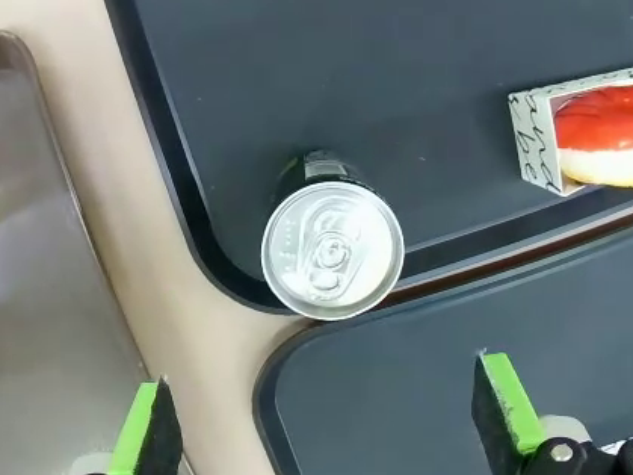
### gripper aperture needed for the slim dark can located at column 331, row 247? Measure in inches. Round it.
Approximately 2 inches.

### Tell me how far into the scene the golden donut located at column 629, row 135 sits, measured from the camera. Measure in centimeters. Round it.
Approximately 21 centimeters.

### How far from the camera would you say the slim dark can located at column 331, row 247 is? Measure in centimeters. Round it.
Approximately 19 centimeters.

